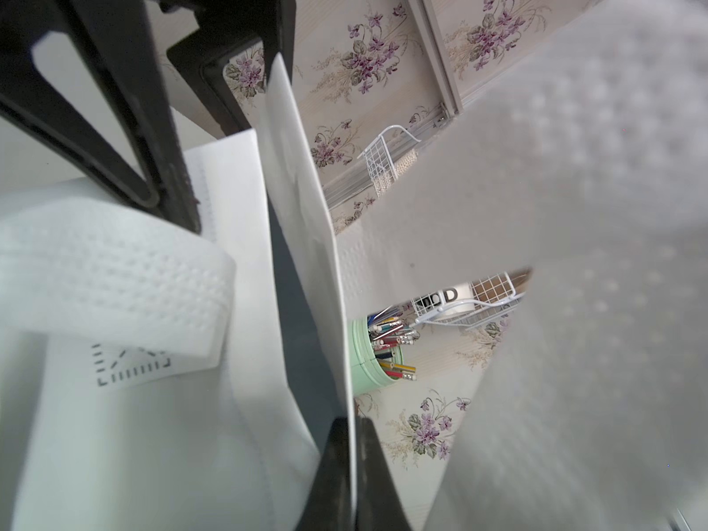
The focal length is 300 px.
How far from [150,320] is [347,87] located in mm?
594

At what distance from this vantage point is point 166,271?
0.070 metres

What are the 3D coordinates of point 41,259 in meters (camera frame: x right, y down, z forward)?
(-0.064, -0.001, 0.060)

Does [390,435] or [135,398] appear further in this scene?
[390,435]

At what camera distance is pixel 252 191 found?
10.7 cm

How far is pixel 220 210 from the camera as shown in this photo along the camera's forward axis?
10.3 centimetres

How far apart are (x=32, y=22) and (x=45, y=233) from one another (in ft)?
0.168

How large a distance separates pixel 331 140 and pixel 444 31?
0.276 metres

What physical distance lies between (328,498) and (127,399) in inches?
2.57

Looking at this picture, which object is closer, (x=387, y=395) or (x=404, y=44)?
(x=404, y=44)

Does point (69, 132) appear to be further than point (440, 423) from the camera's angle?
No

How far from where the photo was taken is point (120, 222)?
0.214 feet

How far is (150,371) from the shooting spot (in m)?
0.087

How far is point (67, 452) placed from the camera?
0.080 meters

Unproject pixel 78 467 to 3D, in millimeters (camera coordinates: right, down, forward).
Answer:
(-76, 51, 80)

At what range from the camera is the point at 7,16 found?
69 mm

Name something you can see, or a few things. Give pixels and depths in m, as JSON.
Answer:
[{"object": "bag", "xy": [125, 436], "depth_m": 0.083}, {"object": "loop handle", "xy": [102, 275], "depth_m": 0.062}]

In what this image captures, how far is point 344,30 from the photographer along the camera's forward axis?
482mm
